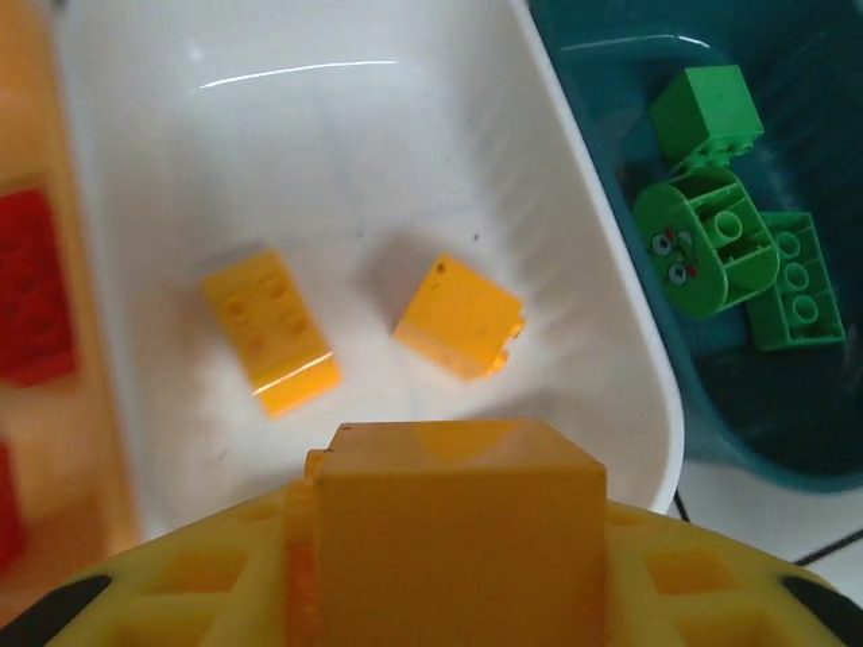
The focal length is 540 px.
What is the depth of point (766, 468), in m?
0.172
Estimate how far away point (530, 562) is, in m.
0.066
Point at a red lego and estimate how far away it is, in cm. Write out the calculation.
Pixel: (37, 343)
Opposite edges: (38, 192), (38, 383)
Span in the image = 383 - 192 = 191 px
Real span ~ 6.9 cm
Depth = focal length * real span / span in the image = 540 * 6.9 / 191 = 19.5 cm
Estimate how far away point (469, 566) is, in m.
0.062
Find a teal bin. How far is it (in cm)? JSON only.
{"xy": [777, 414], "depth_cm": 24.9}
